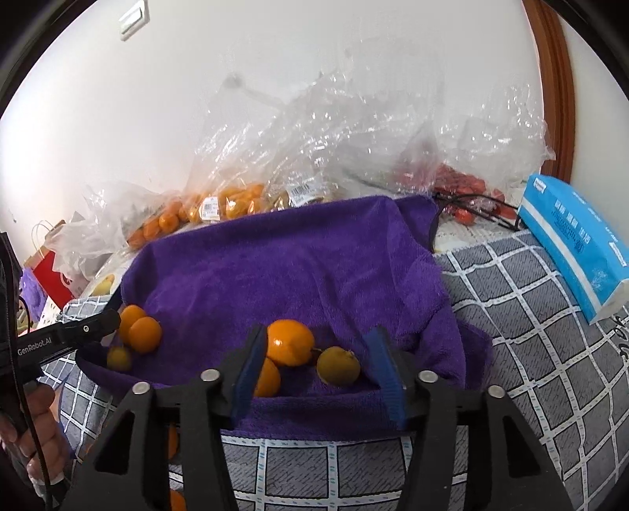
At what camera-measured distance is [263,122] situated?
1.013ft

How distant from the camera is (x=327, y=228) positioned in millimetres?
258

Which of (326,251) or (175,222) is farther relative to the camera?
(175,222)

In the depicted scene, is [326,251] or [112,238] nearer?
[326,251]

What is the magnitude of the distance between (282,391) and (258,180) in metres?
0.301

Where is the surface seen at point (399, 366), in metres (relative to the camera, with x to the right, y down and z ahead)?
(0.029, 0.036, 0.081)

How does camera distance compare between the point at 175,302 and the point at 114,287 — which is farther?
the point at 114,287

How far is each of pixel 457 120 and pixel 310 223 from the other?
310 mm

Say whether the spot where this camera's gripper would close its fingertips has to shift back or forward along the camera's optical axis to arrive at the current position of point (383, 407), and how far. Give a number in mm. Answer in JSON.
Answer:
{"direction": "back", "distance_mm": 32}

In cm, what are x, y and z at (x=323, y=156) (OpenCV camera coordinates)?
(0.5, -13.0, 26.2)

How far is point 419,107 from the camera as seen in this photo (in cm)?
17.9

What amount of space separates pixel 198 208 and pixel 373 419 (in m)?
0.400

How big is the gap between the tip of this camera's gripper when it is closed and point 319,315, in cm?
5.3

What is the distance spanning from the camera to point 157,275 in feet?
0.884

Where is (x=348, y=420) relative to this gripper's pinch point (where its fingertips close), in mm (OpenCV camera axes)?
(13, 37, -28)

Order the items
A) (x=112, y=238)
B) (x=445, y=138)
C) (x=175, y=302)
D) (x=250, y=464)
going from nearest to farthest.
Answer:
(x=250, y=464), (x=175, y=302), (x=445, y=138), (x=112, y=238)

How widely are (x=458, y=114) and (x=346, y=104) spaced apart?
235mm

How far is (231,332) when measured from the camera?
0.184 metres

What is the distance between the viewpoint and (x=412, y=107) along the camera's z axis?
0.180 metres

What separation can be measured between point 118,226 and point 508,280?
0.545 m

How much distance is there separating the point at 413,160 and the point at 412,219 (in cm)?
6.8

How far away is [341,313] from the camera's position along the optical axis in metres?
0.179

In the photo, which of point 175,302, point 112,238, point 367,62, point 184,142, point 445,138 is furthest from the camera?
point 184,142

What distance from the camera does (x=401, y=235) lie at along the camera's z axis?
0.190 meters

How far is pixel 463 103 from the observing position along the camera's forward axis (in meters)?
0.283

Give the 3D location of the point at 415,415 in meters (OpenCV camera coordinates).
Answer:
(0.030, 0.045, 0.060)

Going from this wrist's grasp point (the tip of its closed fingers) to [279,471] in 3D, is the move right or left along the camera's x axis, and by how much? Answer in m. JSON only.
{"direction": "left", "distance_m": 0.024}
